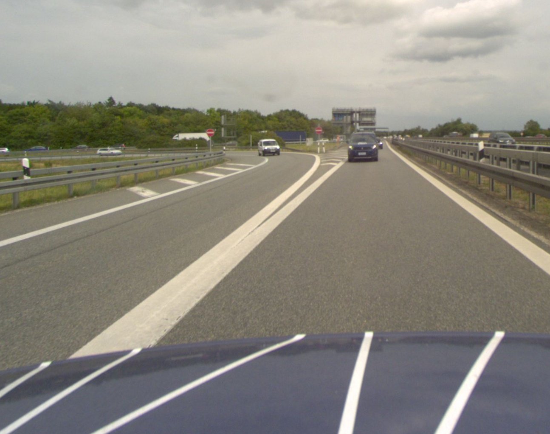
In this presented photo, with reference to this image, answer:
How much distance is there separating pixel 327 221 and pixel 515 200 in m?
5.02

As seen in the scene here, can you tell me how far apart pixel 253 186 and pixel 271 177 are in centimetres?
289

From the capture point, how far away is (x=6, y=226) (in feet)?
33.0

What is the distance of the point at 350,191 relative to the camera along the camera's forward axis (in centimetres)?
1137

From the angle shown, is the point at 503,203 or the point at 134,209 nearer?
the point at 503,203

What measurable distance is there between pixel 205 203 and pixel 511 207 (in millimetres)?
7712

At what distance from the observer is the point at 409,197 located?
957 cm

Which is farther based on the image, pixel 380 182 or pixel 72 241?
pixel 380 182

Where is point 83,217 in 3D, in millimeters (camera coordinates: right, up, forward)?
(-4200, 97, 10420)

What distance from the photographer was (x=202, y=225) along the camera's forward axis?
8.39m

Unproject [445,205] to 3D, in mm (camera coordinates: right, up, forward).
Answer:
(3869, 176, 8301)

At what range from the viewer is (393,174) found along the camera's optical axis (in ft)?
50.4

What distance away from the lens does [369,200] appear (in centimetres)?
955

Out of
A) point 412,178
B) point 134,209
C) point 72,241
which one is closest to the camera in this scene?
point 72,241

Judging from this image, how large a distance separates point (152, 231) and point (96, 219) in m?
2.45

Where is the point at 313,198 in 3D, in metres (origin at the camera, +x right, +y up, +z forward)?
(1.10, 0.50, 10.71)

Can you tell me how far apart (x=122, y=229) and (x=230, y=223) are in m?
2.12

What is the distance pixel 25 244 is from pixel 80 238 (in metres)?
0.79

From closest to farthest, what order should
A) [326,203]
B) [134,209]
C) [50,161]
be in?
[326,203] → [134,209] → [50,161]

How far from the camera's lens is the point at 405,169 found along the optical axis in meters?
17.2

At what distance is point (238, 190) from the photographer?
1352 centimetres

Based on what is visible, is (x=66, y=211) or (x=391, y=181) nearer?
(x=66, y=211)

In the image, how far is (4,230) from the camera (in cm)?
966
